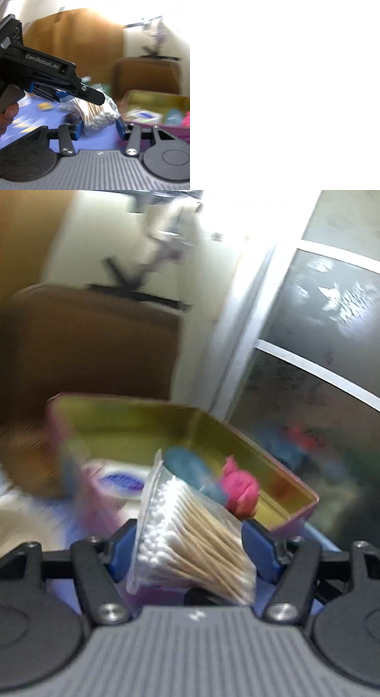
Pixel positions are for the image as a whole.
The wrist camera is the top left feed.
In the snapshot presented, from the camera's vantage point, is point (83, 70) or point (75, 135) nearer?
point (75, 135)

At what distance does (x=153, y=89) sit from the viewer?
460 millimetres

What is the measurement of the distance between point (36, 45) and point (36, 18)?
0.23m

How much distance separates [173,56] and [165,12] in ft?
0.88

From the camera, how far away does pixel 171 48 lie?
0.42 meters

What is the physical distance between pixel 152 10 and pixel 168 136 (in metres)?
0.64

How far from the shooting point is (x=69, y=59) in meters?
0.56

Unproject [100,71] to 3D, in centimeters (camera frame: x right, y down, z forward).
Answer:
(2.6, -11.7, 54.1)

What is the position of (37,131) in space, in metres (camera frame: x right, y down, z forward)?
(-0.048, 0.031, 0.078)

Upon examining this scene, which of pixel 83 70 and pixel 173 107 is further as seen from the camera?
pixel 83 70

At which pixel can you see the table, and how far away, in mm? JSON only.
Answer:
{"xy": [58, 121], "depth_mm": 320}

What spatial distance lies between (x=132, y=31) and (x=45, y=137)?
0.56 meters

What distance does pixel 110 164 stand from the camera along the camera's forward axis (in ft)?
0.15

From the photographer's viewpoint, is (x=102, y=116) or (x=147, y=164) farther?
(x=102, y=116)

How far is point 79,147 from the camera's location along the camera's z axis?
211 mm

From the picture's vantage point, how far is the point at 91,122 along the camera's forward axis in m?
0.12

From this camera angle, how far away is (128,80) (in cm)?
48.2

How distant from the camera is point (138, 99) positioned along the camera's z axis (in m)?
0.46
